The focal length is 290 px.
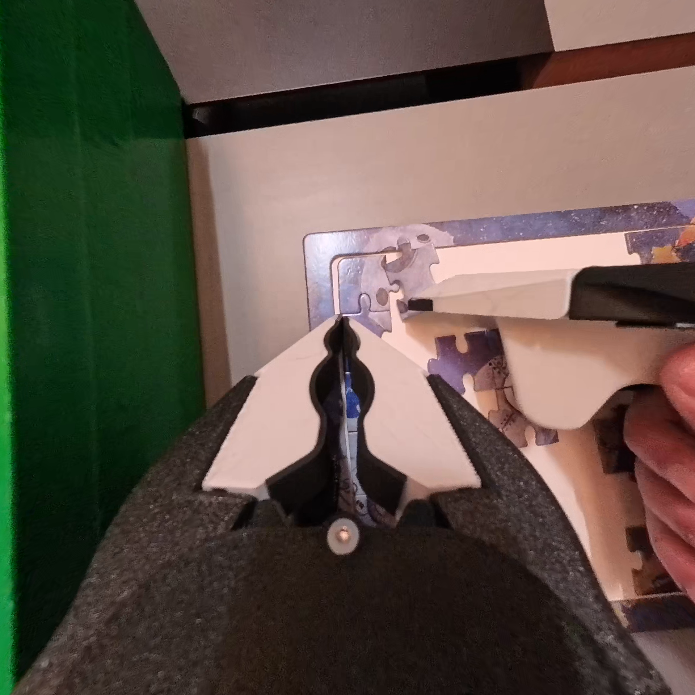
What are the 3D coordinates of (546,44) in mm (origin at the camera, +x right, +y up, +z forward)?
(115, 175, 169)

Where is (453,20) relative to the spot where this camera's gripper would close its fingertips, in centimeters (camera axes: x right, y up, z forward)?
(6.2, 17.7, 1.8)

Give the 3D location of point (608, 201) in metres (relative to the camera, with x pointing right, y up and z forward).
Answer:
(0.144, 0.080, 0.161)

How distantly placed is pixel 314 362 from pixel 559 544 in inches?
3.00

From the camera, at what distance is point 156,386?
11.3cm

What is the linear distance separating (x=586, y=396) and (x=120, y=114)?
19.4 cm

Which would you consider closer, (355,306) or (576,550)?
(576,550)

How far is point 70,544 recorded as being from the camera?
0.217ft

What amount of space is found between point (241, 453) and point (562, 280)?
10.4 centimetres

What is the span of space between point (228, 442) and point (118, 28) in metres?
0.159

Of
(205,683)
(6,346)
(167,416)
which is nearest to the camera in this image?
(205,683)

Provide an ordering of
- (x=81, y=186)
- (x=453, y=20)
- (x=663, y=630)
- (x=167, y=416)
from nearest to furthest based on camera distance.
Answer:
(x=81, y=186)
(x=167, y=416)
(x=663, y=630)
(x=453, y=20)

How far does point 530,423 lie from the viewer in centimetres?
15.2

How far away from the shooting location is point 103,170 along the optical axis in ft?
0.305

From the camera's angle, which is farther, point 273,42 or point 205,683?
point 273,42

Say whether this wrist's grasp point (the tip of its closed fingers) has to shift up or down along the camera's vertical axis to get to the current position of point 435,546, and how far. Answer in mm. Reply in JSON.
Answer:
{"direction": "down", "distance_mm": 49}

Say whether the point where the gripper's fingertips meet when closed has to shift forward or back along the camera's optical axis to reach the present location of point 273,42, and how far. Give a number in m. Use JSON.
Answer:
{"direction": "forward", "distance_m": 0.019}

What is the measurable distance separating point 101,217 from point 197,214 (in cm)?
8.3

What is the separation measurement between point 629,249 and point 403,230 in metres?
0.122

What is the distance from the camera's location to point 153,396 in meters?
0.110

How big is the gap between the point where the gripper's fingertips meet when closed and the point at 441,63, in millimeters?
160

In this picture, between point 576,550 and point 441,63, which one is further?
point 441,63

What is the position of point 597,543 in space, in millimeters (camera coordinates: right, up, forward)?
(125, -98, 146)

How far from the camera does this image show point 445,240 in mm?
161

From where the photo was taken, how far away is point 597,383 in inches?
3.94

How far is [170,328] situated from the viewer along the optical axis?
12.8 centimetres

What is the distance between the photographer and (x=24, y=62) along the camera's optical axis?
68mm
